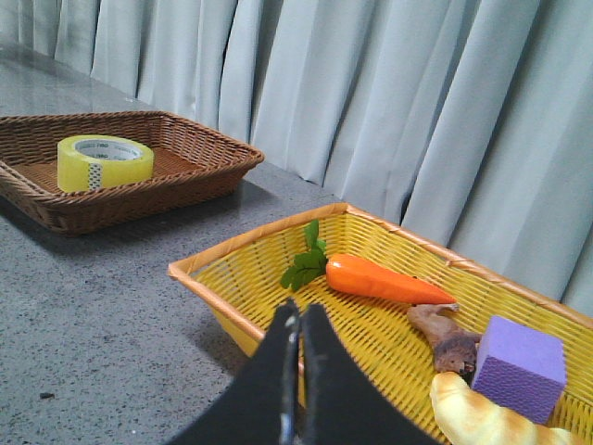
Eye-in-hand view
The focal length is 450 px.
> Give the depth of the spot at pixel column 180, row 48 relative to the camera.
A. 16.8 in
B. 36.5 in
B
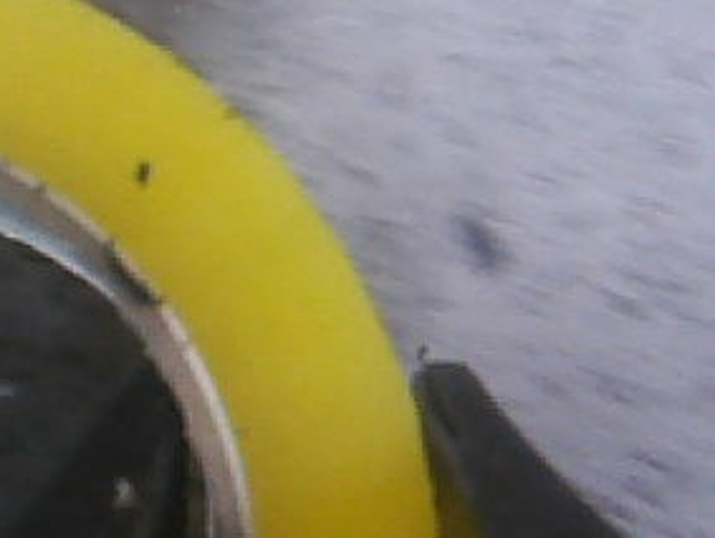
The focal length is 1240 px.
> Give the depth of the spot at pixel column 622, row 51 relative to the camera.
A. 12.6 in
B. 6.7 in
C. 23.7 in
B
